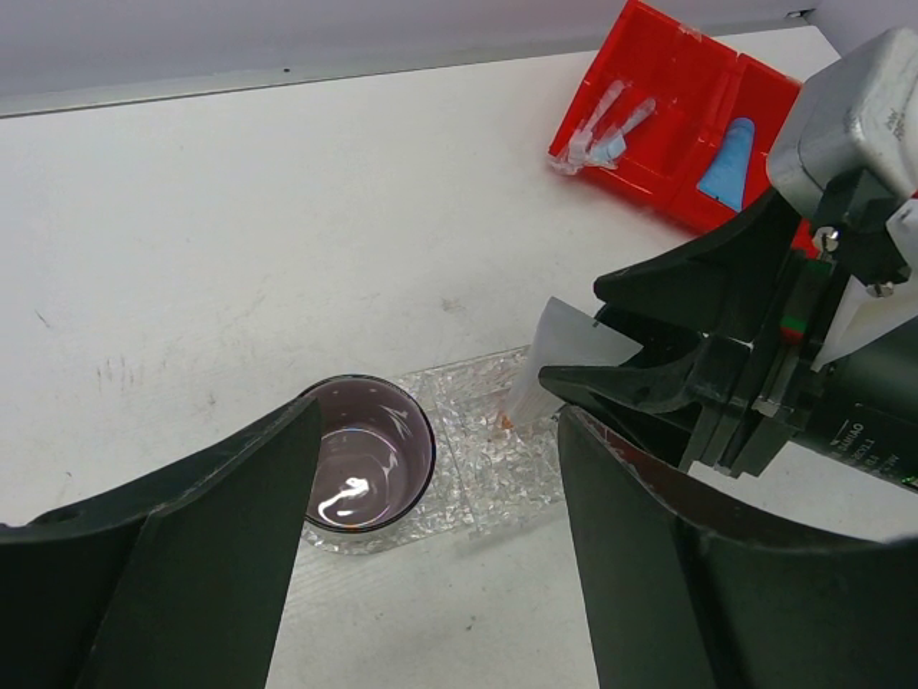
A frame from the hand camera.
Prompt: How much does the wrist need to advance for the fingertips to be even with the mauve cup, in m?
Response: 0.108 meters from the fingertips.

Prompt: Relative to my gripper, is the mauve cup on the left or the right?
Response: Left, judging by the image.

